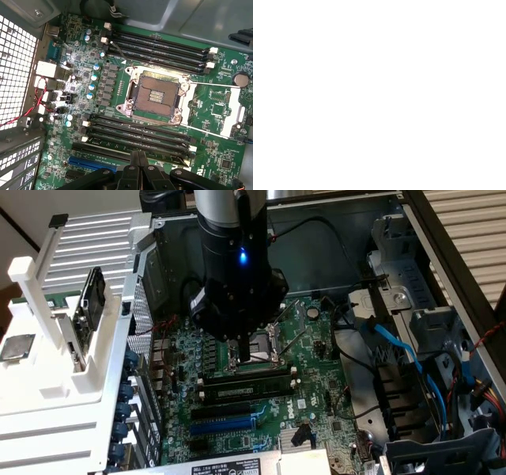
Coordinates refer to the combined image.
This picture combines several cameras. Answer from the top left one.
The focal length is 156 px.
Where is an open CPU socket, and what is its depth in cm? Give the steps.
Location: (156, 95)
Opposite edges: (127, 89), (188, 102)
Span in pixels = √((188 − 127)² + (102 − 89)²) = 62 px
True span ≈ 8.6 cm
Depth = focal length × true span / span in pixels = 156 × 8.6 / 62 = 21.6 cm
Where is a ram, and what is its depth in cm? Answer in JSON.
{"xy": [168, 154], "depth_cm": 22.2}
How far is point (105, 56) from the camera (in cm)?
22.7
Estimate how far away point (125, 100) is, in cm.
22.2
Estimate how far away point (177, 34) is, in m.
0.222
